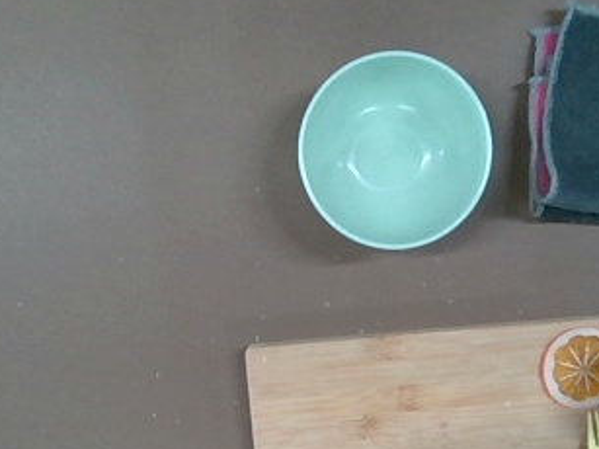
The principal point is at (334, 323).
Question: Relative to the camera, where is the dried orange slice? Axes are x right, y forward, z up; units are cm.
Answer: 16.9, 52.3, -2.6

